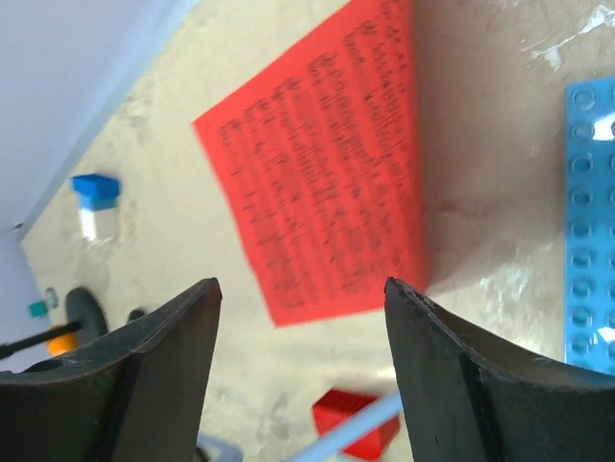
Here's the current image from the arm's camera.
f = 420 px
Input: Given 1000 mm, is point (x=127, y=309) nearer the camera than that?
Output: yes
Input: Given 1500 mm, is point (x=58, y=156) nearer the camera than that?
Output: yes
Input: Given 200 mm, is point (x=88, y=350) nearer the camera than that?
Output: yes
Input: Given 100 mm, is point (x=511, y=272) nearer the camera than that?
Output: no
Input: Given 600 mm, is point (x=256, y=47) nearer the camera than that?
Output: yes
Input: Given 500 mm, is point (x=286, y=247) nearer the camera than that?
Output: yes
